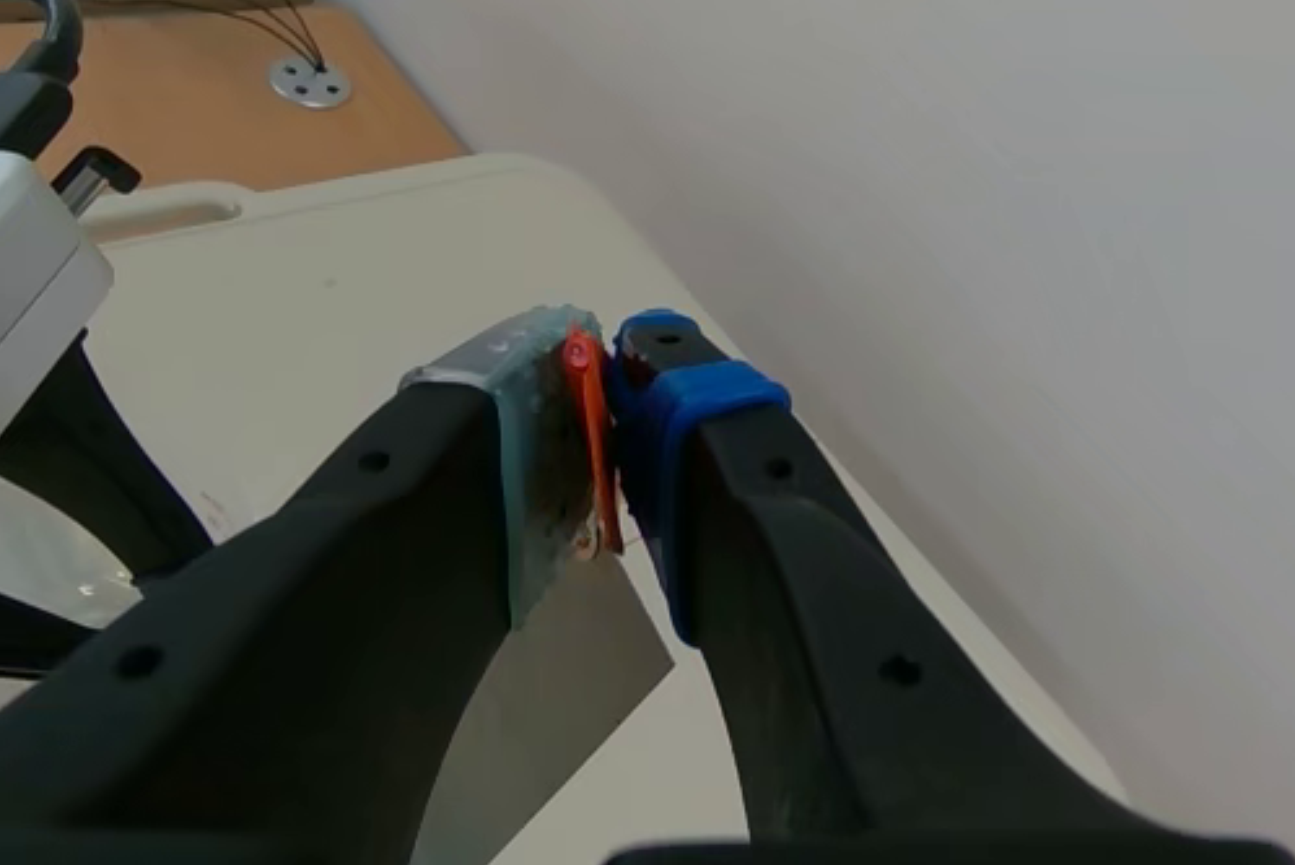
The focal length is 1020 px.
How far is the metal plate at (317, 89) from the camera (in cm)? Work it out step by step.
Actual size ≈ 7.2 cm
Opposite edges: (271, 74), (349, 94)
Size in pixels = sqrt((349 - 271)^2 + (94 - 74)^2) = 81 px
Distance from the camera = focal length * actual size / size in pixels = 1020 * 7.2 / 81 = 90.7 cm
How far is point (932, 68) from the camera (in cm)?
63.7
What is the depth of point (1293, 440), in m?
0.549
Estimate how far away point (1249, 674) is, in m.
0.600
